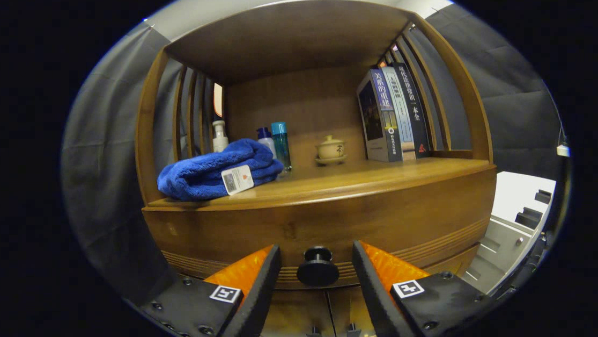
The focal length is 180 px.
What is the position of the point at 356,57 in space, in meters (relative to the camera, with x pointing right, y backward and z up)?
(0.175, -0.443, 0.422)

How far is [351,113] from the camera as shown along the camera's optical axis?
52.7cm

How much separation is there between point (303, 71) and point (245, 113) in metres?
0.264

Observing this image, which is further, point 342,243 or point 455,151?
point 455,151

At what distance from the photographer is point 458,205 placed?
15.2 cm

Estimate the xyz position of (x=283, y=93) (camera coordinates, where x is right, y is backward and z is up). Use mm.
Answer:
(-57, -549, 291)

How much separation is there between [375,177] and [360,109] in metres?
0.375

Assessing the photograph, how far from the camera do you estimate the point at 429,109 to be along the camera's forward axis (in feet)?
0.949

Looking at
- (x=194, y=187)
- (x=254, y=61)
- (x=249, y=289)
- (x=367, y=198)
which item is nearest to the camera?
(x=249, y=289)

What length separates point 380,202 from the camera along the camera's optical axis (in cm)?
16.4

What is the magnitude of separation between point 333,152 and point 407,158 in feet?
0.622

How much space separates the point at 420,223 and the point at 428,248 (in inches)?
1.86

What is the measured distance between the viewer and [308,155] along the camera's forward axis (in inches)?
22.05

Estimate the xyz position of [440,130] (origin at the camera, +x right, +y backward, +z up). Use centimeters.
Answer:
(28.7, -26.7, 9.5)

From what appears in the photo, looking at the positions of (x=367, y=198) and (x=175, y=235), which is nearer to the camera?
(x=367, y=198)

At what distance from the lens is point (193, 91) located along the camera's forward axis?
37.5 centimetres

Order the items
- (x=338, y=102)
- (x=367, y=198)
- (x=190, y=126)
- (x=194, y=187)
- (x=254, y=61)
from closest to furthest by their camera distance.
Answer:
(x=367, y=198) → (x=194, y=187) → (x=190, y=126) → (x=254, y=61) → (x=338, y=102)

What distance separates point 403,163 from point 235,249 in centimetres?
31.8

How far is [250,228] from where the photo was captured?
18.1 cm

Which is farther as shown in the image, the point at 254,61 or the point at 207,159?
the point at 254,61

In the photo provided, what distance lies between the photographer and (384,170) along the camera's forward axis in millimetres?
253

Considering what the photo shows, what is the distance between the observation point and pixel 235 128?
58.3 cm

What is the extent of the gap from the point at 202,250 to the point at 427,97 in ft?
1.744
